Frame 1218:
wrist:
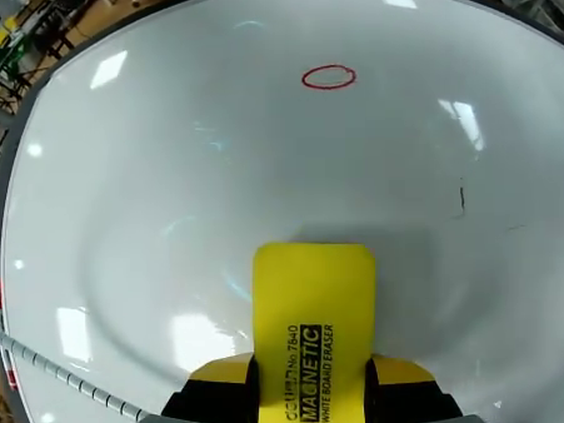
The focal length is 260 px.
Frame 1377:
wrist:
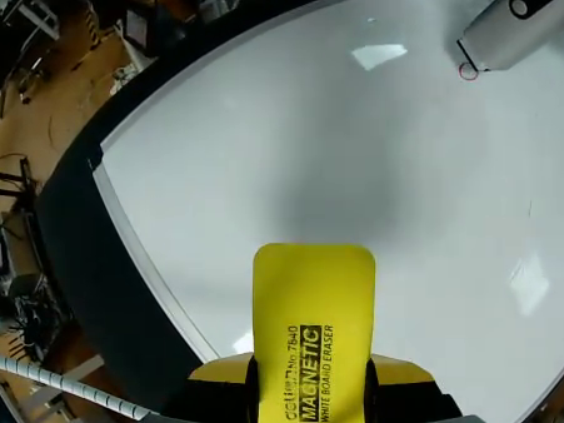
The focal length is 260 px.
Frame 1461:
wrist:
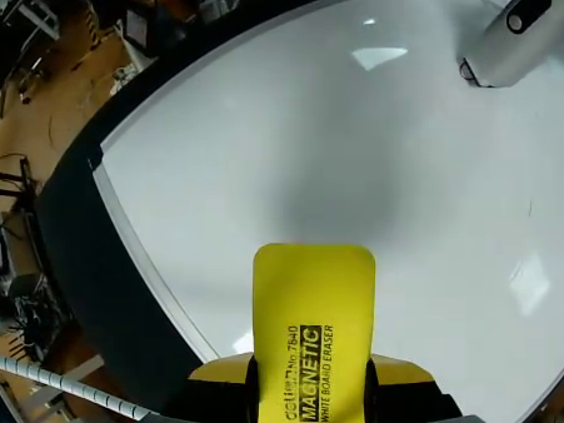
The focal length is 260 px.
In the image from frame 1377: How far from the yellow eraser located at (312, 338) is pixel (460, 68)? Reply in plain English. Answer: In the real scene, pixel (460, 68) and the yellow eraser located at (312, 338) are separated by 11.6 inches, point to point.
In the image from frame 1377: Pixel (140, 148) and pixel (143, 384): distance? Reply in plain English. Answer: The 3D distance between pixel (140, 148) and pixel (143, 384) comes to 9.4 inches.
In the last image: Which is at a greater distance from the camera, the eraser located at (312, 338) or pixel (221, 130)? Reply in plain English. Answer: Comparing the eraser located at (312, 338) with pixel (221, 130), the object at greater depth is pixel (221, 130).
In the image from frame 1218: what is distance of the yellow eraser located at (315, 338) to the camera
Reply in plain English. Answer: The yellow eraser located at (315, 338) has a depth from the camera of 3.4 inches.
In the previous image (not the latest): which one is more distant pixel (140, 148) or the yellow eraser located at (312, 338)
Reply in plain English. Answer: Comparing how far pixel (140, 148) and the yellow eraser located at (312, 338) are from the camera, the farther is pixel (140, 148).
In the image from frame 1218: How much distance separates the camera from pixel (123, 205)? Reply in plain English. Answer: The camera's distance to pixel (123, 205) comes out to 5.9 inches.
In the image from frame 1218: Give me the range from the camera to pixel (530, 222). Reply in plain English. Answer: Pixel (530, 222) is at a depth of 4.4 inches.
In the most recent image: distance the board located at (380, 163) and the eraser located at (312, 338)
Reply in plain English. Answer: A straight line from the board located at (380, 163) to the eraser located at (312, 338) would be 6.3 inches long.
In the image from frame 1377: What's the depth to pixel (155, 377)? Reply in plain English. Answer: The picture puts pixel (155, 377) at a depth of 8.0 inches.
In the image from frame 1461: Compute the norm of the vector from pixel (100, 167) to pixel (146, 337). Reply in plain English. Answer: The vector from pixel (100, 167) to pixel (146, 337) has a length of 7.0 inches.
